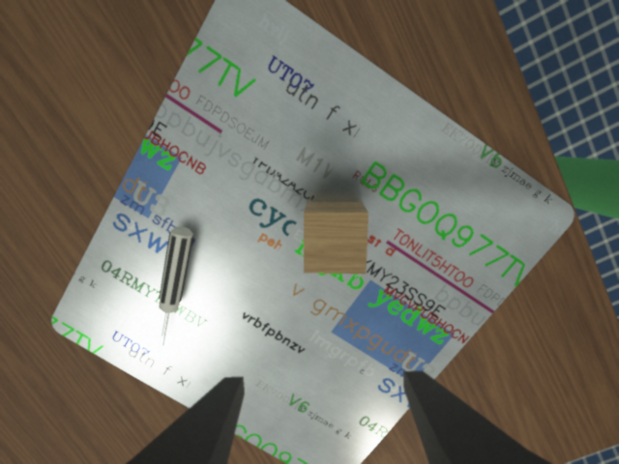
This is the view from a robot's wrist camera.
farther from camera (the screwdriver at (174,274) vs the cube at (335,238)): The screwdriver
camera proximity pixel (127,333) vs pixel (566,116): Pixel (127,333)
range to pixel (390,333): 30.4 cm
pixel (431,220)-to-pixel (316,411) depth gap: 4.7 cm
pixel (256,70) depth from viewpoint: 25.9 cm
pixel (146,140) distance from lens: 27.5 cm
